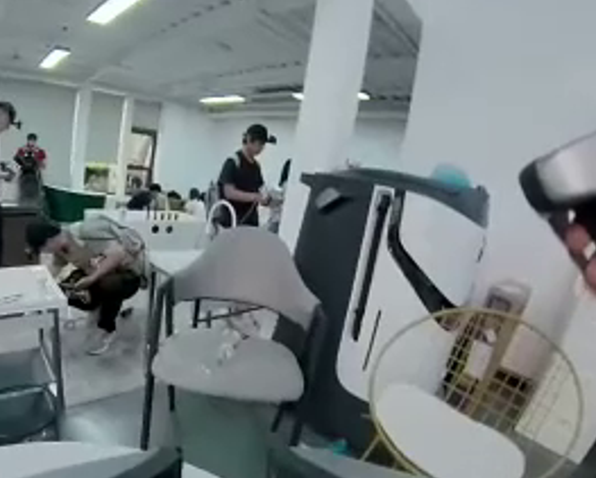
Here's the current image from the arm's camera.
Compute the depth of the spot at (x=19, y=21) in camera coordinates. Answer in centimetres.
That's 289.9 centimetres.

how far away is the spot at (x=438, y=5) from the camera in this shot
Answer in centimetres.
Around 238.7 centimetres.

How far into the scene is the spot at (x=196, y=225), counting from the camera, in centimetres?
The spot at (x=196, y=225) sits about 438.2 centimetres away.

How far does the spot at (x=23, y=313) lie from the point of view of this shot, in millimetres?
The camera is 890 millimetres from the spot at (x=23, y=313).

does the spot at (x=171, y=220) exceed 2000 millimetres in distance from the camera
yes

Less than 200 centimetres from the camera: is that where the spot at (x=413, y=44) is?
no

